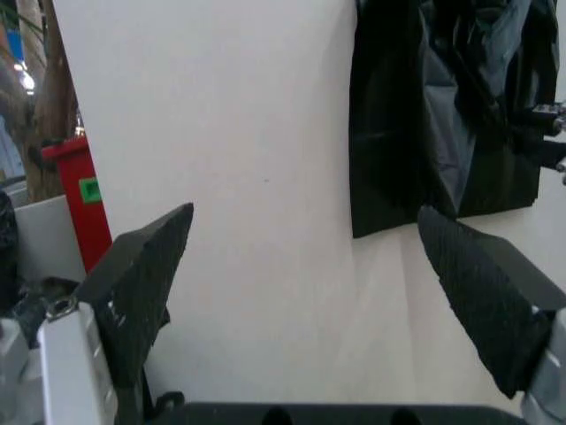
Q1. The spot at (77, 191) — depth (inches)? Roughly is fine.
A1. 24 in.

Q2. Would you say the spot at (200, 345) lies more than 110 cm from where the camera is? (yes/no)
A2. No.

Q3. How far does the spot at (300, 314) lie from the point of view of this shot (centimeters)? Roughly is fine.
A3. 52 cm.

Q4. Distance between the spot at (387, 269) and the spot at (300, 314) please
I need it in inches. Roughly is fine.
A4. 7 in.

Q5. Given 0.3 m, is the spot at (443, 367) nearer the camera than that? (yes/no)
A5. No.

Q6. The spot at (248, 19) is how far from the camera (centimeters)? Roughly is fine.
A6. 41 cm.

